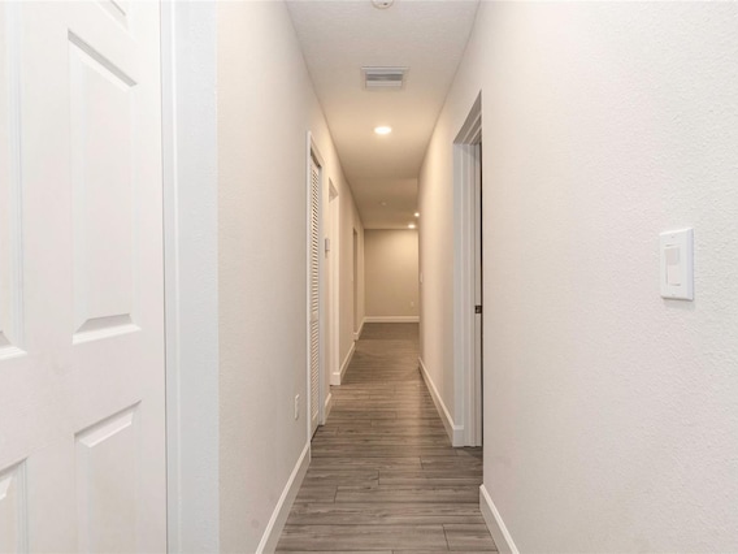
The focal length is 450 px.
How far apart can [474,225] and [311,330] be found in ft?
4.49

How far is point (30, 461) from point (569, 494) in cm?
126

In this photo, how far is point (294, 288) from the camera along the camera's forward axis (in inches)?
96.5

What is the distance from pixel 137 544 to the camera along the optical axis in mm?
1157

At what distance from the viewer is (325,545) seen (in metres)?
1.95

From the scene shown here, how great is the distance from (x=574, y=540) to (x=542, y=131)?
3.86 ft

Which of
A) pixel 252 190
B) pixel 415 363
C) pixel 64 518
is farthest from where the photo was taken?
pixel 415 363

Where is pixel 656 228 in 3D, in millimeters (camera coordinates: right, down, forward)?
(537, -91, 833)

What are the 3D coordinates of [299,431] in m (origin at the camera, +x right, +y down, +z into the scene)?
(-0.40, 0.88, 2.57)

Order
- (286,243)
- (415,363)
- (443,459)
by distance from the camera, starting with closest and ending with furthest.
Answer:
(286,243) < (443,459) < (415,363)

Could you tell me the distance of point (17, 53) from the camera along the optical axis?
789 mm

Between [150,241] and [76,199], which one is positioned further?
[150,241]

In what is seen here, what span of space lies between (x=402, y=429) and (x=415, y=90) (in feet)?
8.35

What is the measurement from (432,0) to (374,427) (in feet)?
9.52

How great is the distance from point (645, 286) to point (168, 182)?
1.23m

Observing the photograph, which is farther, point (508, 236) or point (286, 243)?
point (286, 243)

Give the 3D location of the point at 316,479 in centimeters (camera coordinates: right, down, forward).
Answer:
(-31, 118, 261)

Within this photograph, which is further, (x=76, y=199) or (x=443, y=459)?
(x=443, y=459)

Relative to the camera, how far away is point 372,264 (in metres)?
11.8

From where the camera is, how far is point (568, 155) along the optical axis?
1.22 m

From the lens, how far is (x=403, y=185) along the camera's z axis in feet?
20.7

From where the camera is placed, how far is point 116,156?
1.07m

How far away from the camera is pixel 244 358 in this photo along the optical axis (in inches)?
61.1
